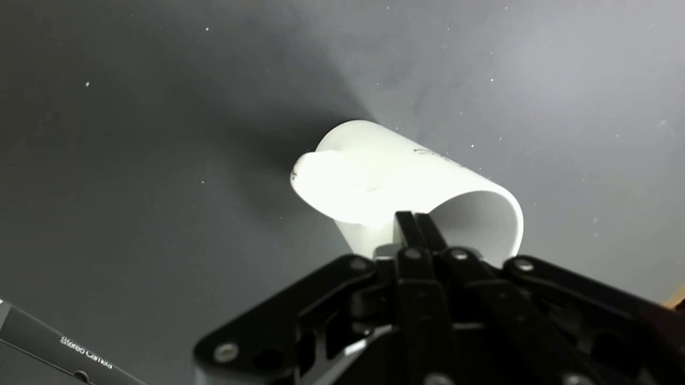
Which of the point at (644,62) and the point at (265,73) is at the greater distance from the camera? The point at (644,62).
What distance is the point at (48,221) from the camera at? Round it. 23 cm.
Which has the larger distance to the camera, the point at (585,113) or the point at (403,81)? The point at (585,113).
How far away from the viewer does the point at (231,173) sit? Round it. 26 cm.
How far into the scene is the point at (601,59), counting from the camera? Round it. 36 cm.
